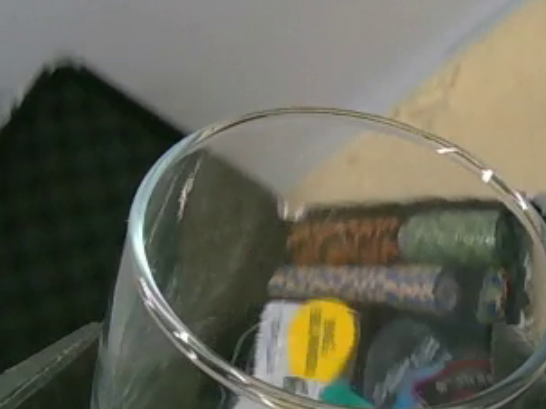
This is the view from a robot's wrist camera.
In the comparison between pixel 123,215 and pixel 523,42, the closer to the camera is pixel 123,215.
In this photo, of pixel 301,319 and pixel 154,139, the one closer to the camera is pixel 301,319.
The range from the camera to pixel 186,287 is 14.3 centimeters.
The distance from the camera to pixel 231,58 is 60.9 centimeters.
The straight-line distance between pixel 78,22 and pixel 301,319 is 45.5 centimeters.
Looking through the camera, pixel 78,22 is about 55.6 centimeters away.
